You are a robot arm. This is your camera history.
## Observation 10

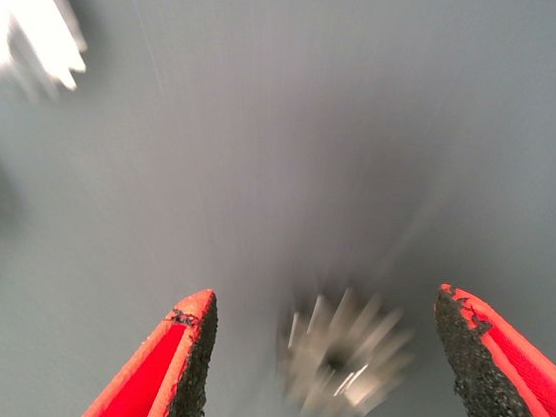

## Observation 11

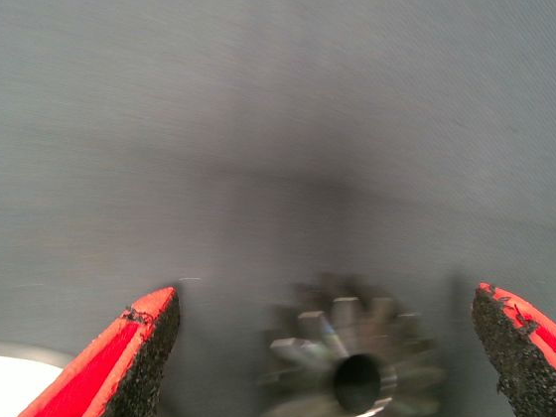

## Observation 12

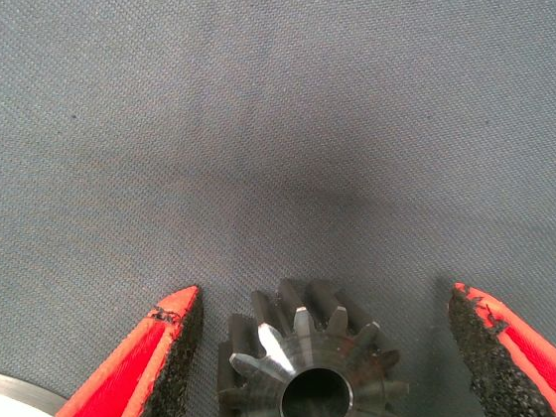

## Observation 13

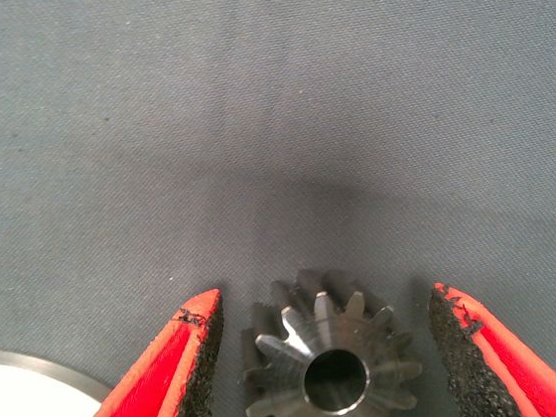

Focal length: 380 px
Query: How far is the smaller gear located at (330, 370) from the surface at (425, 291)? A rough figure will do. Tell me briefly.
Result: Around 5cm.
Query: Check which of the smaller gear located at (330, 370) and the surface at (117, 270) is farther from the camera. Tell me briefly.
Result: The surface at (117, 270) is further away.
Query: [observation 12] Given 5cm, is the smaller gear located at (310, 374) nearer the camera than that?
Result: No
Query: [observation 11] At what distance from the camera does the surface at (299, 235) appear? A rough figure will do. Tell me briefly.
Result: The depth is 12cm.
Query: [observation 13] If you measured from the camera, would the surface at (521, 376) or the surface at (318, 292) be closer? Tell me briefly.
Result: It's the surface at (521, 376).
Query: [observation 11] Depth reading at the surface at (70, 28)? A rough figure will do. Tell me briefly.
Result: I'd estimate 10cm.
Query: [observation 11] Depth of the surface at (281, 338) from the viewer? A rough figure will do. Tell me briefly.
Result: The surface at (281, 338) sits about 12cm away.
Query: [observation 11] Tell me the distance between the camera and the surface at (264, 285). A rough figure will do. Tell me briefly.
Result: The camera is 12cm from the surface at (264, 285).
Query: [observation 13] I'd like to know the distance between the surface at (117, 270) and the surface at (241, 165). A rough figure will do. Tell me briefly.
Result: Somewhere around 5cm.
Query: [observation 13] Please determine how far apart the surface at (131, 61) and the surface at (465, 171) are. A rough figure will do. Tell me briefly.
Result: They're about 11cm apart.
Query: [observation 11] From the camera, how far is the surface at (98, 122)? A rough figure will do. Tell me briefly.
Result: Roughly 11cm from the viewpoint.
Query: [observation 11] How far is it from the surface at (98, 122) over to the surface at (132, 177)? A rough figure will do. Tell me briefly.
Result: Roughly 2cm in a straight line.
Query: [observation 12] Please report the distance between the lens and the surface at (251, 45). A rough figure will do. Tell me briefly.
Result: The depth is 10cm.
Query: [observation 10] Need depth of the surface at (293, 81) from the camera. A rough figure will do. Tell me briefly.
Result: It's about 18cm away.
